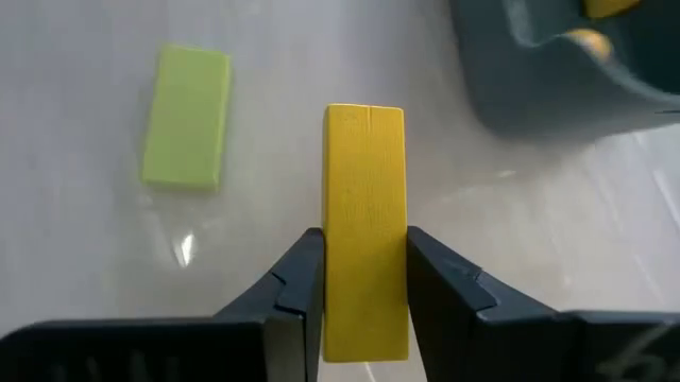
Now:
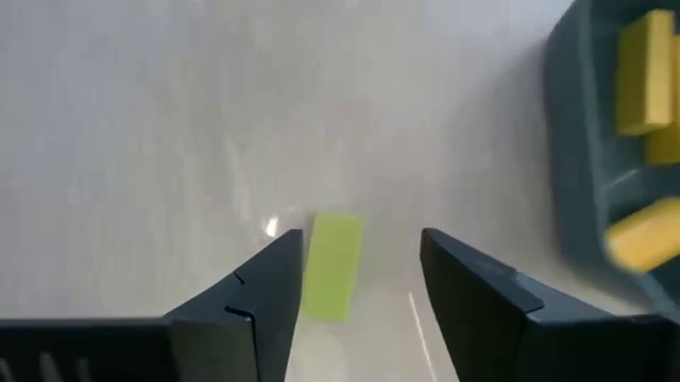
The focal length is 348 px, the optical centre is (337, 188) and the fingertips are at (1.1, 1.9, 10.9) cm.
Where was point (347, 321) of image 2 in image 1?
[219, 193]
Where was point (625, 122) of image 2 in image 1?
out of view
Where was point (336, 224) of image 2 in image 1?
[194, 61]
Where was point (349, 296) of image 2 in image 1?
[217, 162]
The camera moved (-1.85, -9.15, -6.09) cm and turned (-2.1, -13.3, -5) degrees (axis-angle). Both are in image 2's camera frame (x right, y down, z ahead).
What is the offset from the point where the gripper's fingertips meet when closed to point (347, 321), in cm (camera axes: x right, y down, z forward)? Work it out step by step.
Same point in image 1: (219, 193)
Lens distortion: small
Without the rotation = (219, 193) rotated by (2.1, 13.3, 5) degrees = (304, 174)
Parallax in y = 174 - 321 = -147 px
Pixels from centre = 174 - 188 = -14 px
Depth = (focal length · move down - pixels from centre · move ahead) / parallax = (348 · (-9.15) - (-14) · (-6.09)) / (-147) = (-3184.2 - 85.26) / (-147) = -3269.46 / (-147) = 22.2 cm
Right of the camera = (x - centre x) · depth / focal length = (347 - 337) · 22.2 / 348 = 0.6 cm
Down from the camera = (y - centre y) · depth / focal length = (321 - 188) · 22.2 / 348 = 8.5 cm
From the fingertips = (right, down, depth) - fingertips = (0.6, 8.5, 22.2) - (1.1, 1.9, 10.9) = (-0.5, 6.6, 11.3) cm
Would the fingertips close on that exact spot? no
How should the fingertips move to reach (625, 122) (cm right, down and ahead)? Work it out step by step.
Same point in image 1: out of view, so can't triangulate
Depth ≈ 21.7 cm
Right of the camera ≈ 18.2 cm
Down from the camera ≈ -4.2 cm
From the fingertips = (right, down, depth) - fingertips = (18.2, -4.2, 21.7) - (1.1, 1.9, 10.9) = (17.1, -6.1, 10.8) cm
Would the fingertips close on that exact spot? no
